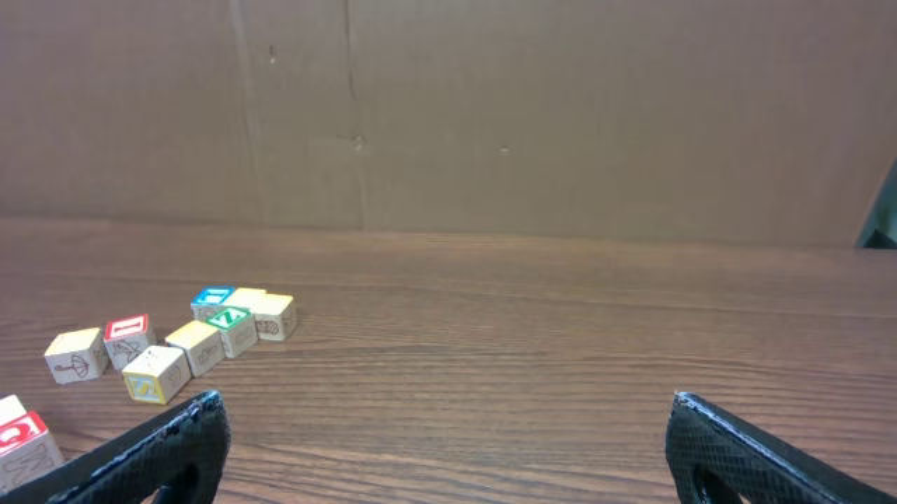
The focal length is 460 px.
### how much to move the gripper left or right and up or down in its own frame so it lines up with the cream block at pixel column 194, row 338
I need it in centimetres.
Move the gripper 20.6 cm left and 14.7 cm down.

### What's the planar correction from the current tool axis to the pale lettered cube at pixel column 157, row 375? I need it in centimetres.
It's 21.2 cm left and 15.1 cm down.

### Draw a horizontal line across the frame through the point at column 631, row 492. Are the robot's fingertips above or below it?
In the frame, the robot's fingertips are above the point at column 631, row 492.

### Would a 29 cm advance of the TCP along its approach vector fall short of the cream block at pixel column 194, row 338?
No

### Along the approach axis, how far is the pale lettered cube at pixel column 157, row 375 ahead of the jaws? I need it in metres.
0.190 m ahead.

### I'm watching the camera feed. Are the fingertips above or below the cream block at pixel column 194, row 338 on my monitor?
In the picture, the fingertips are below the cream block at pixel column 194, row 338.

